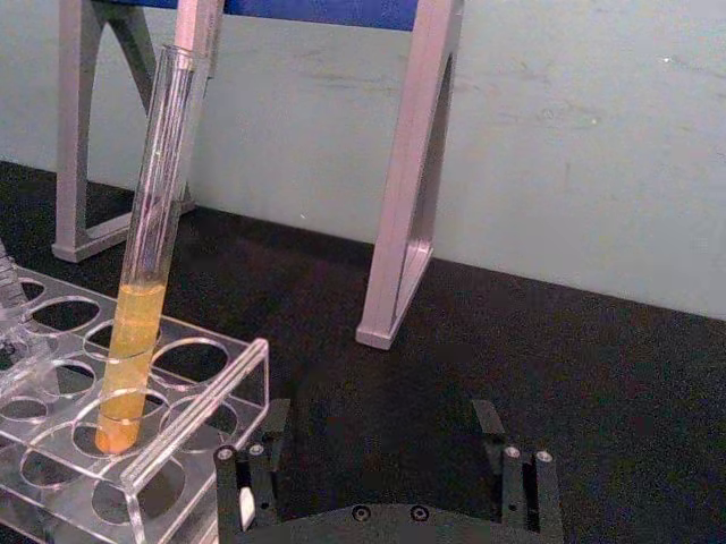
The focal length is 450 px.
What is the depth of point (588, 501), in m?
0.224
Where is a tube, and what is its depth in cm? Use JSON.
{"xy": [179, 82], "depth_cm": 16.1}
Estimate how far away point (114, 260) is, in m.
0.392
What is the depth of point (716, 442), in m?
0.269
